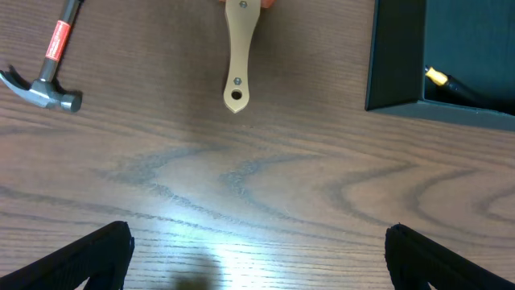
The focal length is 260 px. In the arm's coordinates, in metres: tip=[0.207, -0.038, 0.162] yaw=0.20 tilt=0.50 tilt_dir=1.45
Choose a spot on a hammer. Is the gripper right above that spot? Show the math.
Hammer: at (42, 93)
Spot straight below the gripper: (229, 181)
Offset right in the picture ≈ -0.165 m
Offset up in the picture ≈ 0.079 m
Picture right, in the arm's axes = (cos(yaw), sin(yaw)) = (cos(0.20), sin(0.20)) = (0.980, 0.199)
Picture up, in the arm's axes = (-sin(yaw), cos(yaw)) = (-0.199, 0.980)
Move = offset right · picture right + offset up · picture up = -0.165 · (0.980, 0.199) + 0.079 · (-0.199, 0.980) = (-0.177, 0.045) m
New position = tip + move = (0.207, -0.038) + (-0.177, 0.045) = (0.030, 0.007) m
Distance to move = √((-0.177)² + 0.045²) = 0.183 m
Lined up (within 0.02 m)? 0.183 ≥ 0.02, so no
